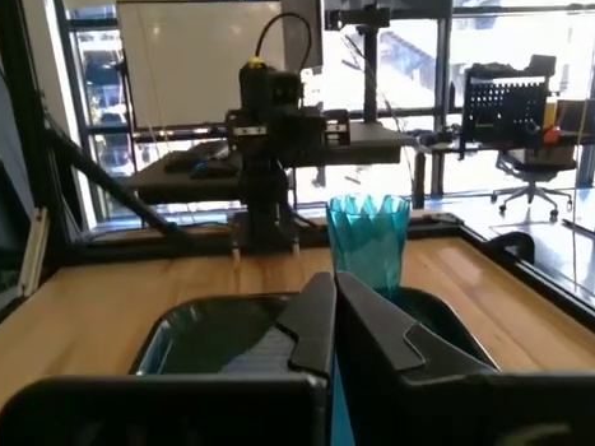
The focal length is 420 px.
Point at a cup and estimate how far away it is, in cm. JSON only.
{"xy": [367, 218], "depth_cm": 47.7}
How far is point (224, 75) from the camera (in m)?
2.998
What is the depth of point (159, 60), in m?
2.913
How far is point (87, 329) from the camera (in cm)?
51.9
